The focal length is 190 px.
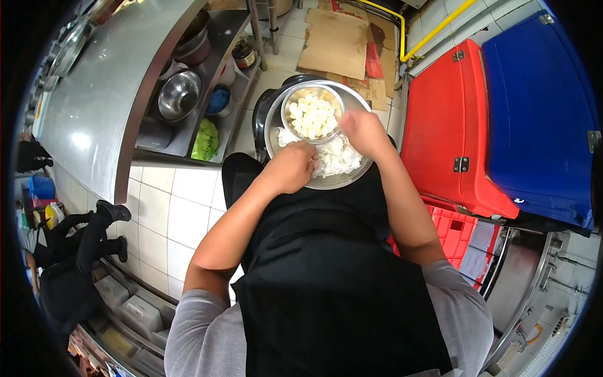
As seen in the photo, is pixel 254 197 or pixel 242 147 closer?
pixel 254 197

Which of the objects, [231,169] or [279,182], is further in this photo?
[231,169]

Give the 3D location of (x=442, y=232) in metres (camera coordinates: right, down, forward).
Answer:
(0.524, 0.184, 0.630)

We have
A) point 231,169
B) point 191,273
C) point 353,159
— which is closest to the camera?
point 191,273

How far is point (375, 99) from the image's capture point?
108.9 cm

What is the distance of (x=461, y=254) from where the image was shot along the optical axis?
2.152 ft

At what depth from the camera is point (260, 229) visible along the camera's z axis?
0.449m

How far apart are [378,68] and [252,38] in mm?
851

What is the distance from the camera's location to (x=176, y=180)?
3.216 feet

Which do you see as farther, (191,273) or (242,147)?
(242,147)

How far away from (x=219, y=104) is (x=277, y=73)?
482 millimetres

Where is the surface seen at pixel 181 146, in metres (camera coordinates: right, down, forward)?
(-0.404, -0.124, 0.496)

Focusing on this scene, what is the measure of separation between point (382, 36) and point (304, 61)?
2.230 feet

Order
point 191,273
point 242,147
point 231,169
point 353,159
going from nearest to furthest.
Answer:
point 191,273, point 353,159, point 231,169, point 242,147

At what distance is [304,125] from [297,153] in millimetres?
161

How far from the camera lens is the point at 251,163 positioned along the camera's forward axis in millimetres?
723

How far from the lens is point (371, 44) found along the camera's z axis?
3.507ft

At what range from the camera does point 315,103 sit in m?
0.525

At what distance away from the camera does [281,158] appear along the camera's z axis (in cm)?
38.7

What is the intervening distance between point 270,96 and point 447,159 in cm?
62.6

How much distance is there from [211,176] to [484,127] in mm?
1279

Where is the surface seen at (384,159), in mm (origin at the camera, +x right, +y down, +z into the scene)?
(150, -55, 374)

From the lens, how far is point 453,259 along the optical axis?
0.657 metres
